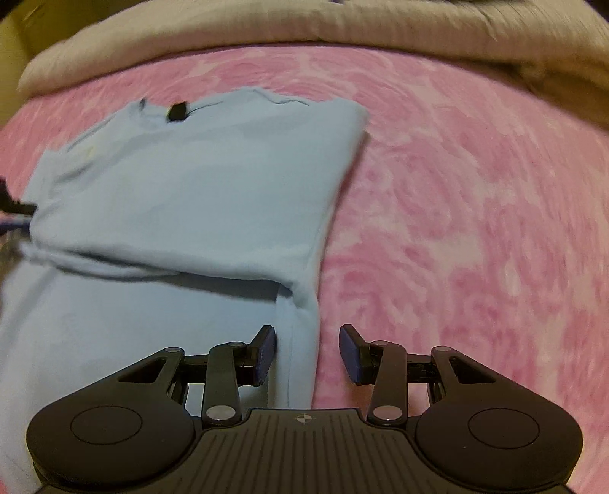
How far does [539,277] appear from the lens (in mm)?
191

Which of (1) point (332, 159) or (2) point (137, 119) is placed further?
(2) point (137, 119)

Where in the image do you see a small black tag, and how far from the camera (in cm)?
[177, 111], 30.1 cm

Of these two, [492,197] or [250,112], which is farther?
[250,112]

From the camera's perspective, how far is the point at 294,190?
0.224 m

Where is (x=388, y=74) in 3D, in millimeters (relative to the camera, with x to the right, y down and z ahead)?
(131, -287, 346)

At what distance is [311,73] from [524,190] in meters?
0.325

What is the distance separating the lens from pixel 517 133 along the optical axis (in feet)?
0.941

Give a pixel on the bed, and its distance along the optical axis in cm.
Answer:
(475, 198), 23.5 cm

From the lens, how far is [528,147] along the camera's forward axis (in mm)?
274

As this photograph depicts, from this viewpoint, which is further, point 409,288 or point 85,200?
point 85,200

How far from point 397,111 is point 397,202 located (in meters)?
0.153

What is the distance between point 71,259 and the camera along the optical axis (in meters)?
0.209

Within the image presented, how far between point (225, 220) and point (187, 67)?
40.8 centimetres

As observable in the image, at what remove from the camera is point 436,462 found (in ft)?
0.130

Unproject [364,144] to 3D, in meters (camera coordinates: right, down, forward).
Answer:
(0.065, -0.124, 0.272)

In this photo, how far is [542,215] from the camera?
22.3cm

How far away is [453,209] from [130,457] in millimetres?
271

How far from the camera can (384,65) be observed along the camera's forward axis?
0.360m

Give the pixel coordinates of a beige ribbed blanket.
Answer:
(266, 30)

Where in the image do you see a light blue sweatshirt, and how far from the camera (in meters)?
(182, 198), 0.233 meters
